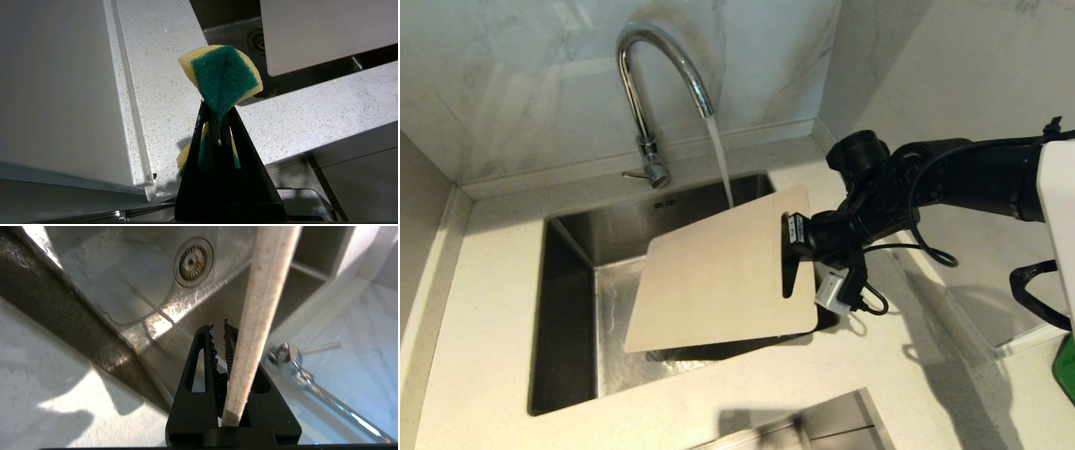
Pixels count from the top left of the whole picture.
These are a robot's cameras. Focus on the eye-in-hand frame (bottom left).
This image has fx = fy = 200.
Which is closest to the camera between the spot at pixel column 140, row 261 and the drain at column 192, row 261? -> Should be the spot at pixel column 140, row 261.
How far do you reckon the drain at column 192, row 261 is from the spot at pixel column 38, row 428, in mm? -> Somewhere around 418 millimetres.
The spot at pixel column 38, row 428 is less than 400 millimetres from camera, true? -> yes
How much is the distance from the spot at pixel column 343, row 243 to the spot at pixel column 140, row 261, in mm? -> Around 455 millimetres.
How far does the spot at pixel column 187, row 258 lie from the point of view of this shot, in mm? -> The camera is 460 millimetres from the spot at pixel column 187, row 258.
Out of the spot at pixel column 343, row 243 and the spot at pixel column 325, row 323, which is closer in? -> The spot at pixel column 343, row 243 is in front.
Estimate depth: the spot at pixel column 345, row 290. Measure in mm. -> Close to 583 millimetres.
